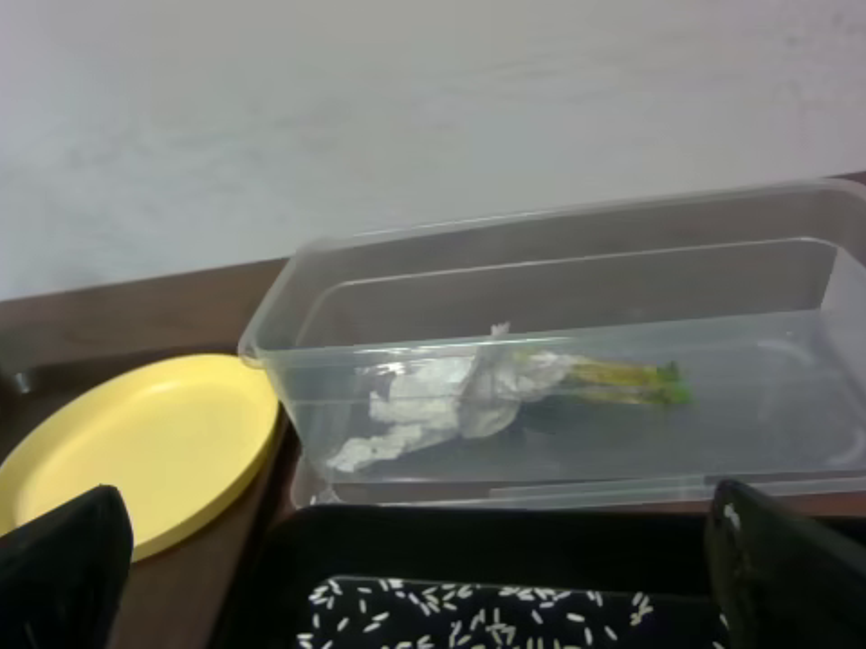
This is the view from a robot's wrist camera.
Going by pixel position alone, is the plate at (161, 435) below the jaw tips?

No.

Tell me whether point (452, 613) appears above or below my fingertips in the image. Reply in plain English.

Point (452, 613) appears below the fingertips in the image.

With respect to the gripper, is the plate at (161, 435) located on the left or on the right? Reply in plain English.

The side of the gripper that the plate at (161, 435) is on is the left.

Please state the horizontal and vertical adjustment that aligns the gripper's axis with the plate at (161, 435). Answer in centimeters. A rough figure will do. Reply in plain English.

The in-plane displacement from the gripper axis to the plate at (161, 435) amounts to 17cm left and 17cm down.

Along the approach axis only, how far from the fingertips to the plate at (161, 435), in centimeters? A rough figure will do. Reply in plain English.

Only counting the approach direction, the plate at (161, 435) is forward of the fingertip plane by 26cm.

